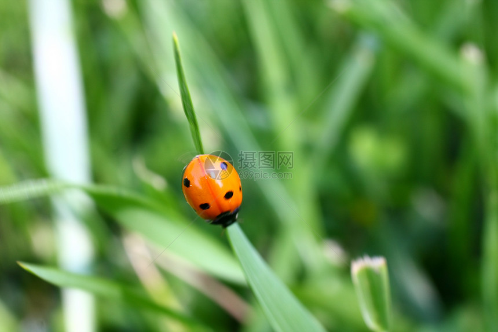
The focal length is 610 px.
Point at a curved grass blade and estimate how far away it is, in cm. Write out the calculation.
Location: (106, 291)
Opposite edges: (17, 262), (205, 328)
Size in pixels = √((205 − 17)² + (328 − 262)²) = 199 px
Real size ≈ 2.0 cm
Depth = focal length × real size / size in pixels = 610 × 2.0 / 199 = 6.1 cm
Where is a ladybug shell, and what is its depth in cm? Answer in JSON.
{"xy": [212, 189], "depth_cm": 5.5}
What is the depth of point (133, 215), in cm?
6.2
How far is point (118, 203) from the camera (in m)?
0.060
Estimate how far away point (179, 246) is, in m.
0.065
